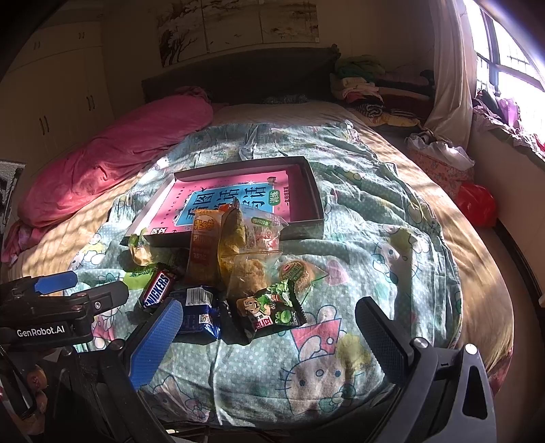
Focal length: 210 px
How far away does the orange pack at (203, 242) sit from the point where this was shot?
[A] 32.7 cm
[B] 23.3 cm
B

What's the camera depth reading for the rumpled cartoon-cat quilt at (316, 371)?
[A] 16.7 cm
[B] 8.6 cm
A

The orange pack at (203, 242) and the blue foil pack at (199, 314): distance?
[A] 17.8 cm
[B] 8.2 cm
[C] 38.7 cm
B

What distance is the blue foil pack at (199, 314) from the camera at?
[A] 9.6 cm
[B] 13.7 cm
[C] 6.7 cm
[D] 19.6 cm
D

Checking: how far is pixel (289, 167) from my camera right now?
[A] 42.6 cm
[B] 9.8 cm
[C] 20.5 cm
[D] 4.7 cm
A

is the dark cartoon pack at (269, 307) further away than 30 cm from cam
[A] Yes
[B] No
B

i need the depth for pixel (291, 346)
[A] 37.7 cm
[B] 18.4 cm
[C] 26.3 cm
B

